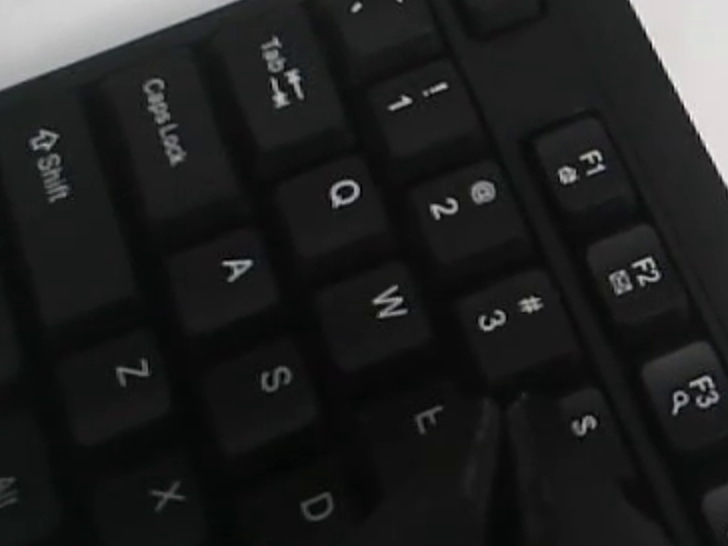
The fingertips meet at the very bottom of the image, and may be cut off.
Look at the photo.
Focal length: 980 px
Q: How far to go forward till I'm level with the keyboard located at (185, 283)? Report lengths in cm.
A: The keyboard located at (185, 283) is 3.6 cm ahead.
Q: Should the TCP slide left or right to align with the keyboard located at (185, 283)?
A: For the keyboard located at (185, 283), it's left.
